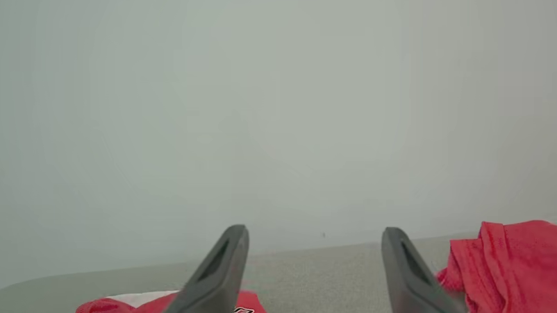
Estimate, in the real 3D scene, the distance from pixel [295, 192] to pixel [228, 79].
10.4 inches
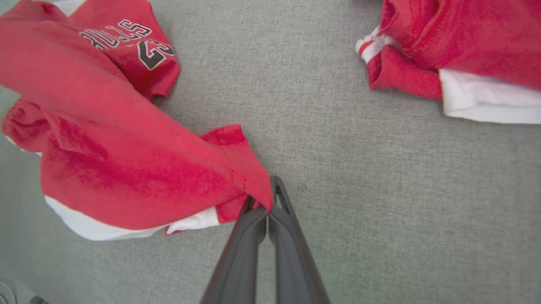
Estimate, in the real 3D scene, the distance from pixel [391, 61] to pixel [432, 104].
1.4 inches
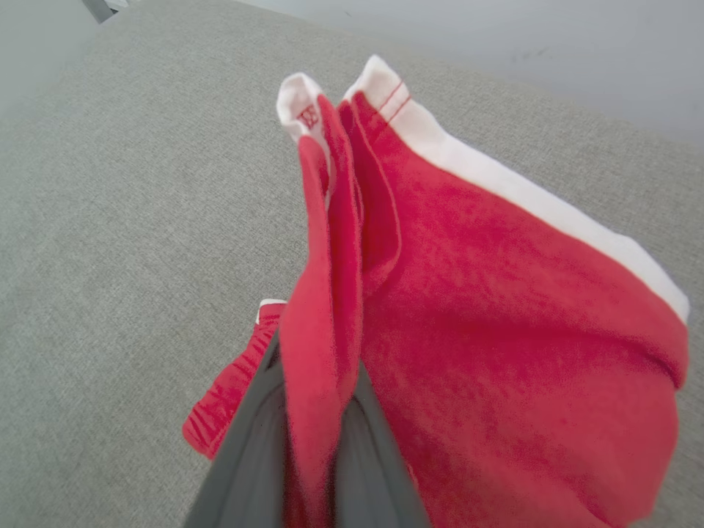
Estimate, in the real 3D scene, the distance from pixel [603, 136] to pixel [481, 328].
4.7 inches
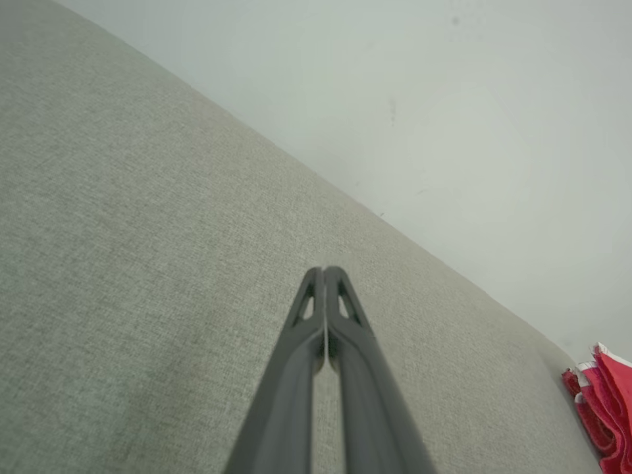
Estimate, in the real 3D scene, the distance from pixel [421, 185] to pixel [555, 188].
11.3 inches
